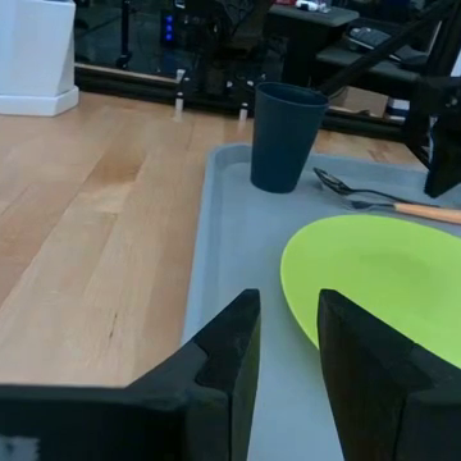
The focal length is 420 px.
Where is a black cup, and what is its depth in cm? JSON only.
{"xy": [290, 106], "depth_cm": 41.9}
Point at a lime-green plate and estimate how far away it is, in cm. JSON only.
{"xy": [457, 300], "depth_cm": 36.4}
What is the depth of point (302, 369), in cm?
27.8
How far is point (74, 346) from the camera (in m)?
0.259
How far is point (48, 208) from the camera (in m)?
0.379
